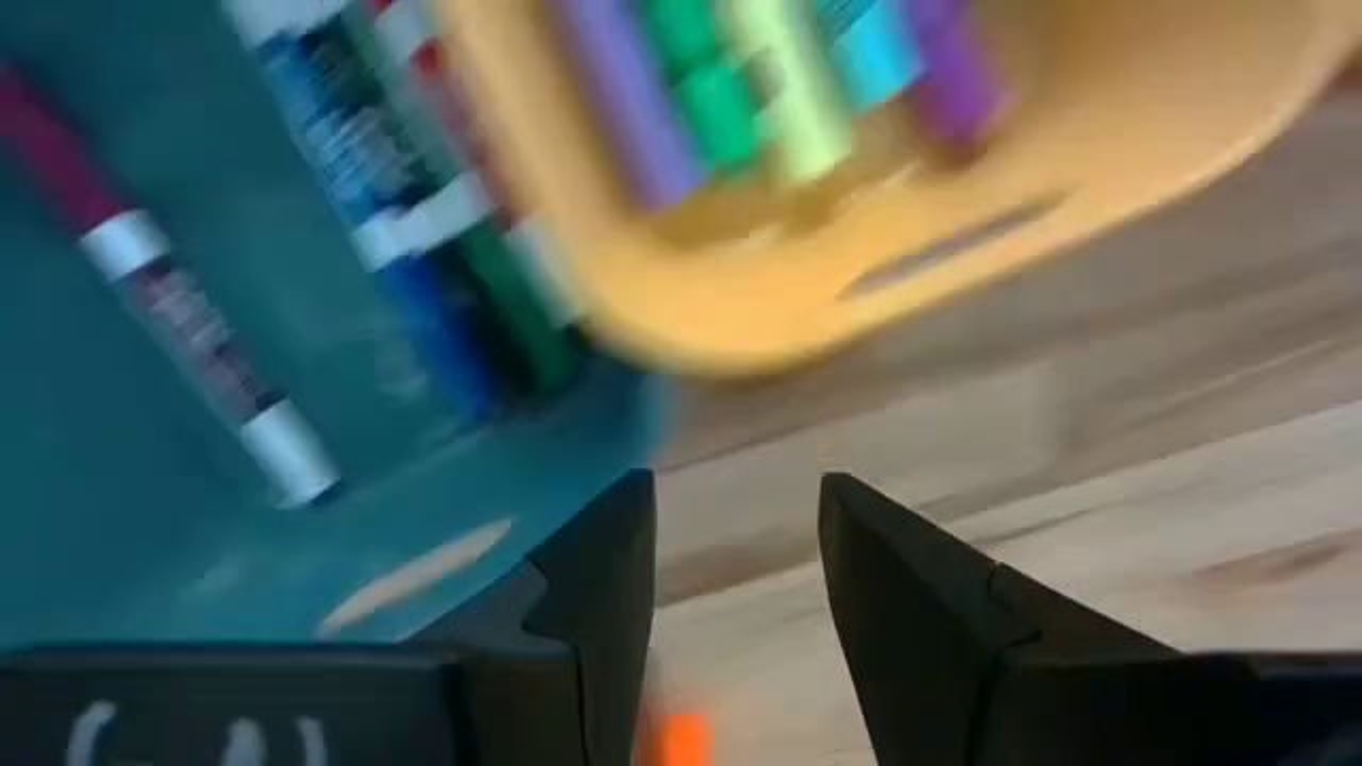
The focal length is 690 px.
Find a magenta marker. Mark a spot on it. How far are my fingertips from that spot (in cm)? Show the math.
Where the fingertips would meet: pixel (751, 509), depth ≈ 11.0 cm
Magenta marker: pixel (124, 243), depth ≈ 19.7 cm
Forward = object depth − fingertip depth = 19.7 − 11.0 = 8.7 cm
Right of the fingertips ≈ -17.3 cm
Down from the fingertips ≈ -6.1 cm
Total distance = √(forward² + right² + down²) = √(8.7² + (-17.3)² + (-6.1)²) = 20.3 cm
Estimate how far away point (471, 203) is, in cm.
18.4
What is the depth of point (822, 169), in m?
0.19
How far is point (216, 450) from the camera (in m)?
0.22
